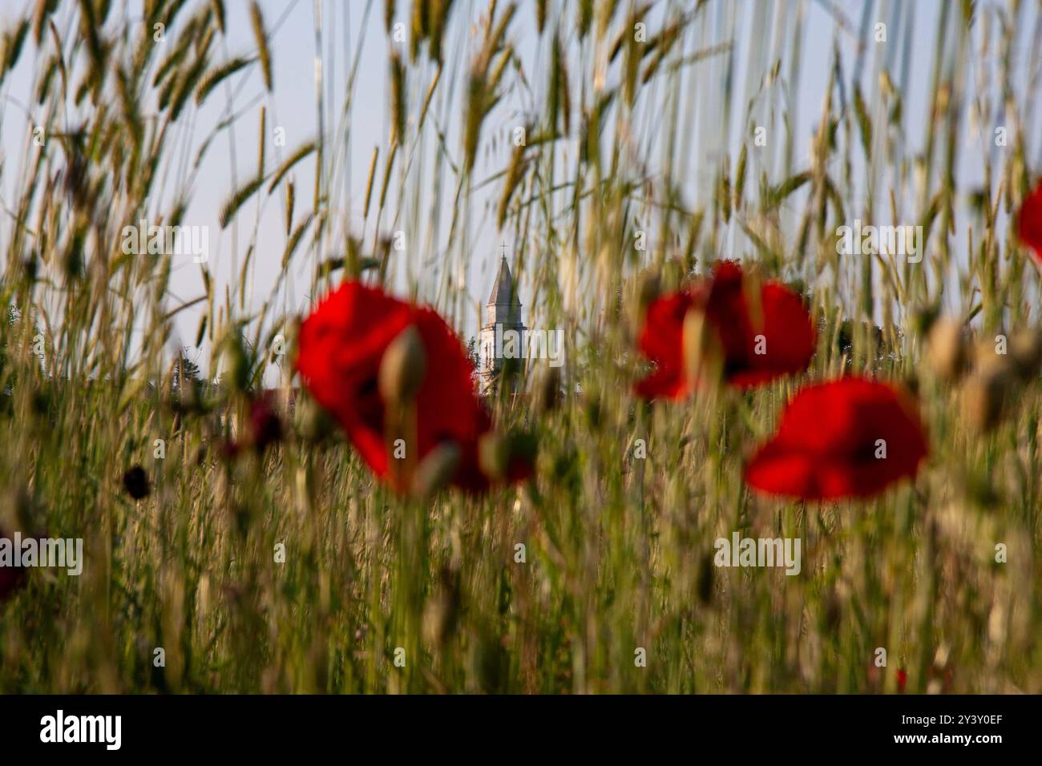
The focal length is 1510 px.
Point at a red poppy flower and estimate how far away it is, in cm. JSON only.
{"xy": [355, 380], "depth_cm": 44.1}
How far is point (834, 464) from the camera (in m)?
0.434
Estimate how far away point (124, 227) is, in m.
0.591
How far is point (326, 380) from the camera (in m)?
0.435
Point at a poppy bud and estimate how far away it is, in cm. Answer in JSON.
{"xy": [402, 368], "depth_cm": 38.0}
